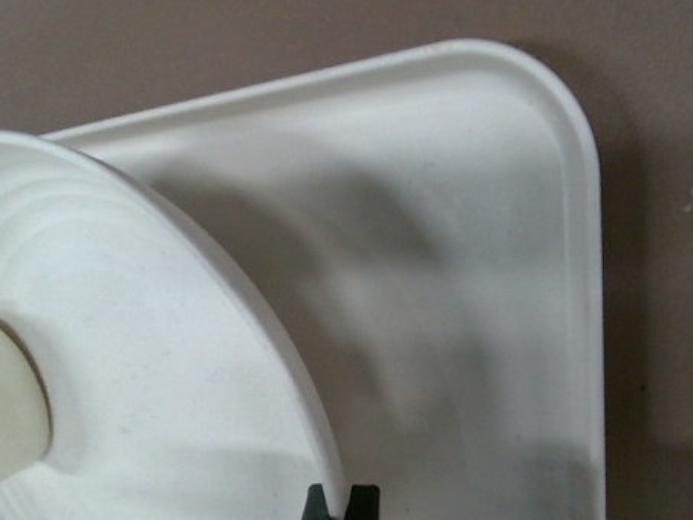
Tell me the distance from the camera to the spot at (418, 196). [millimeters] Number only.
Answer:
160
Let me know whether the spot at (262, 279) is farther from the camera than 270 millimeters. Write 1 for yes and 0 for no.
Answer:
0
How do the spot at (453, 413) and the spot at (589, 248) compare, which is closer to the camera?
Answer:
spot at (589, 248)
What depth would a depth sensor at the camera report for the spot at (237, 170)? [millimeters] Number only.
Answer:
194
